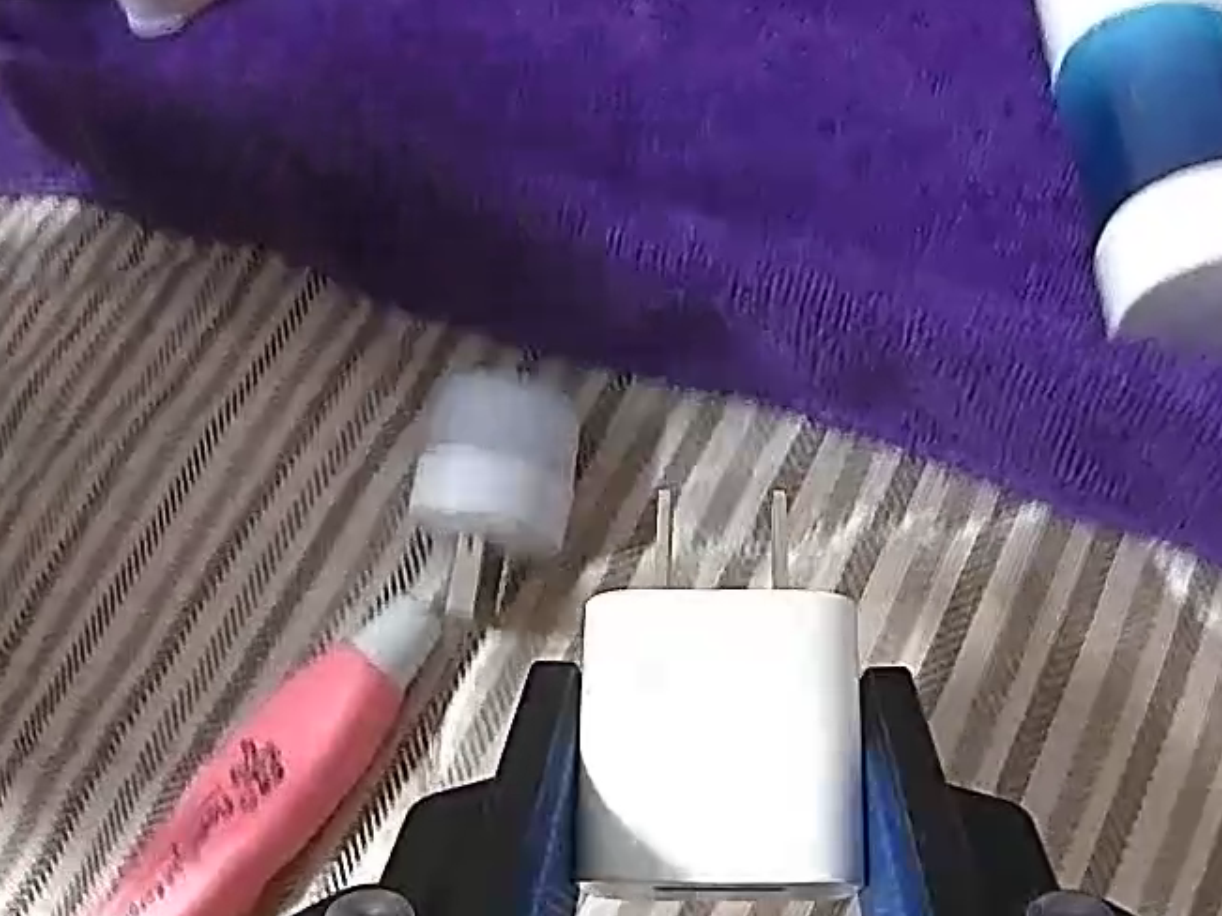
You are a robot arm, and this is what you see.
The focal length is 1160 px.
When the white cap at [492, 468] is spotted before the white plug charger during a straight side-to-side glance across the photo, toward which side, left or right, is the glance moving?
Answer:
right
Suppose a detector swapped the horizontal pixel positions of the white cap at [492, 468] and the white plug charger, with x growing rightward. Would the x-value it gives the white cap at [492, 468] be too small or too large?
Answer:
too large
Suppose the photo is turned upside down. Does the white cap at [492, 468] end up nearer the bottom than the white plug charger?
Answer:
yes
